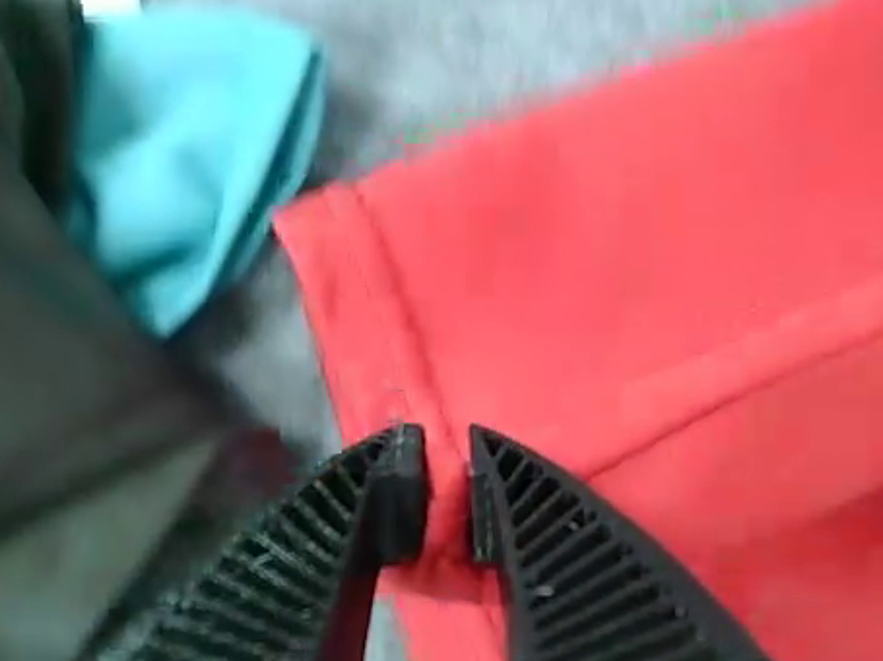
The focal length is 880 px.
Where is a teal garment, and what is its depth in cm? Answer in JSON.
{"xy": [189, 154], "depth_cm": 19.6}
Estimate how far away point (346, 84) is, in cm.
20.4
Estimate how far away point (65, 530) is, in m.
0.147
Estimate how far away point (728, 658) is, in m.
0.081
